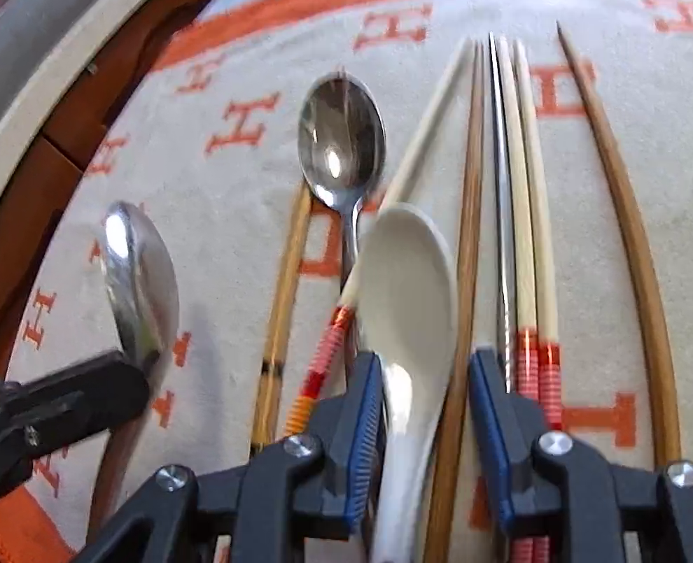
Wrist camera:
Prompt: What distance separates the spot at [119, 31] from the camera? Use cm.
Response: Approx. 38.7 cm

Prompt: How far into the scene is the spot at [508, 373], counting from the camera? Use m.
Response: Approx. 0.118 m

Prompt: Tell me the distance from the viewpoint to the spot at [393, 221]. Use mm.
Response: Approx. 133 mm

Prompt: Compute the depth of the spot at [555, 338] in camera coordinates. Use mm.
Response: Approx. 116 mm

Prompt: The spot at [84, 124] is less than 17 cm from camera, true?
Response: No

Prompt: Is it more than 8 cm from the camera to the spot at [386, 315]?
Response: Yes

